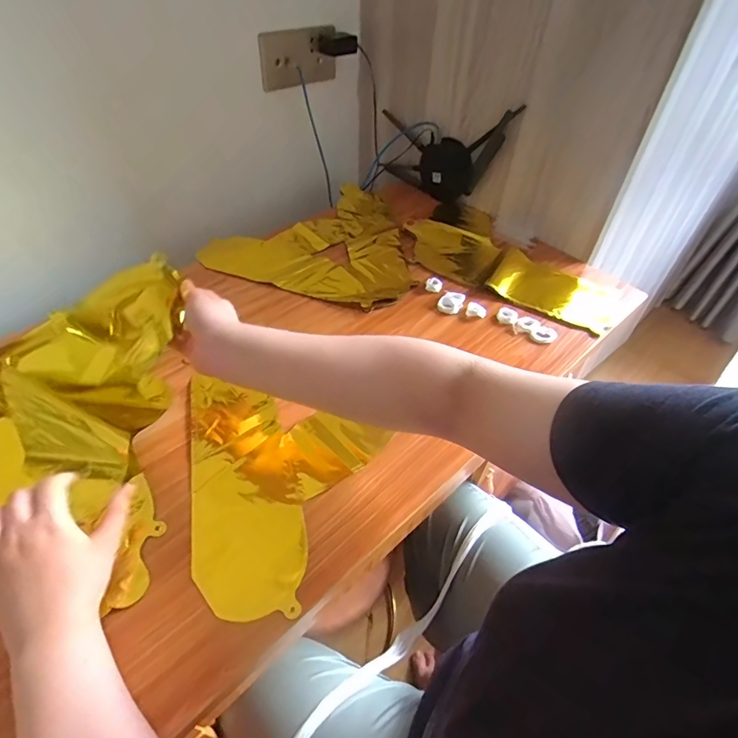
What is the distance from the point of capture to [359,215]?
0.893 m

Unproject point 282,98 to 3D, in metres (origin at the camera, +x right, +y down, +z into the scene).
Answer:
(-0.168, -0.526, 0.870)

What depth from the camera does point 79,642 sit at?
1.083ft

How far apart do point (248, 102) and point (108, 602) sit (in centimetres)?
90.7

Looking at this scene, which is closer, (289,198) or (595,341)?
(595,341)

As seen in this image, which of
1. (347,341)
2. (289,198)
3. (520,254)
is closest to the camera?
(347,341)

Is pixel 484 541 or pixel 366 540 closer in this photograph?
pixel 366 540

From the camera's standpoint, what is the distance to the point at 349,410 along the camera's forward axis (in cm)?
43.3

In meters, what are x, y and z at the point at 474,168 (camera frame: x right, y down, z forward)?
(0.204, -0.385, 0.859)

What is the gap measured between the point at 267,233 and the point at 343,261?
0.416m

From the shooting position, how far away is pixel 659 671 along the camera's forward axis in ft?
0.671

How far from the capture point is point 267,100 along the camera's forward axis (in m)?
0.887

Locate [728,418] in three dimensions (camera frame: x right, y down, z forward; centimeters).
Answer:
(19.5, 2.7, 24.2)

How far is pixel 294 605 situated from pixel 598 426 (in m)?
0.302

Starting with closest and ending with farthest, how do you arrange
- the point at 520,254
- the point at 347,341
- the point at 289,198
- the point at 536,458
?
the point at 536,458 → the point at 347,341 → the point at 520,254 → the point at 289,198

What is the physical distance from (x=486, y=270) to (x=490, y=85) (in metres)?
0.302

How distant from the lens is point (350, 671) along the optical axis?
1.889 ft

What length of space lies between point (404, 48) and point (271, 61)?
0.250 metres

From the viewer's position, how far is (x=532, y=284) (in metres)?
0.734

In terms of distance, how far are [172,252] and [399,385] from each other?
95.6 cm

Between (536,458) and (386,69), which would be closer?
(536,458)

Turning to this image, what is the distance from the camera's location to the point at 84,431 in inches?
19.08

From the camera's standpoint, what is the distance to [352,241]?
0.812 m
